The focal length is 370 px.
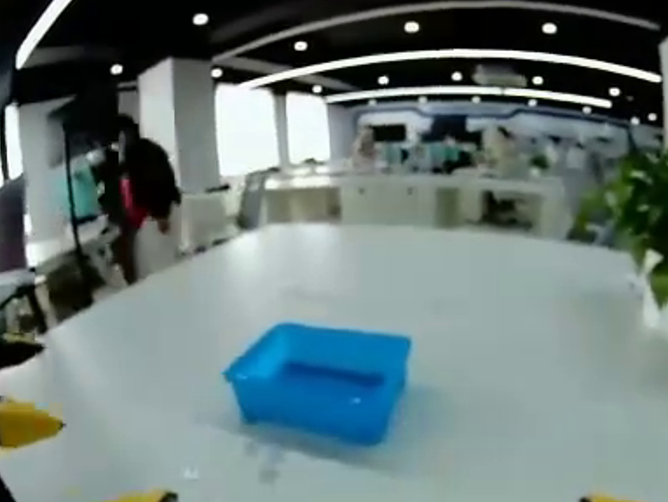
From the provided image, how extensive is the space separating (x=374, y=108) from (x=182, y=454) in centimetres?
548.9

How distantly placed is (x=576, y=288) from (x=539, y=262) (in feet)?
0.496

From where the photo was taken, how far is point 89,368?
0.497 m

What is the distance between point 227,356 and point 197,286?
0.365 m

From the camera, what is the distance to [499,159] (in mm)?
3883

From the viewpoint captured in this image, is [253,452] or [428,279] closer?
[253,452]

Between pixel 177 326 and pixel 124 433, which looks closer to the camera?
pixel 124 433

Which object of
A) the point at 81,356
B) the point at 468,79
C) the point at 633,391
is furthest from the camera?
the point at 468,79

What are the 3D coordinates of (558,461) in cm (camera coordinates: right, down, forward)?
(19.4, 17.6, 23.8)

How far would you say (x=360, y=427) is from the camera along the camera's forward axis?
0.308 m

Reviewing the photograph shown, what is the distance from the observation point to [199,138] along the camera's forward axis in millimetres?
3663

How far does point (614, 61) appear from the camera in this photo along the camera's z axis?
3100mm

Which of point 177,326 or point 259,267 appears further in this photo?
point 259,267

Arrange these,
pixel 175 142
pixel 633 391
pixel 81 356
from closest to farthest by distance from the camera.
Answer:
pixel 633 391
pixel 81 356
pixel 175 142

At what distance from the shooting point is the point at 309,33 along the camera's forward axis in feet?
12.033

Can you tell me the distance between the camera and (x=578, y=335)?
427mm

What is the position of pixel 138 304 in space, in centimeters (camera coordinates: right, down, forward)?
(-44.8, 10.3, 75.6)

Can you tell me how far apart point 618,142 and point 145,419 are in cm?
534.8

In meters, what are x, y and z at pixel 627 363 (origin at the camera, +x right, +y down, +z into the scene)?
(0.368, 0.127, 0.343)

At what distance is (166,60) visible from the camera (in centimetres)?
314.6

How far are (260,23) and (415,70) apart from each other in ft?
8.189

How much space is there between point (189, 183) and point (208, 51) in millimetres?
1493

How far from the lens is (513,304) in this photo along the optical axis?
54.3 centimetres
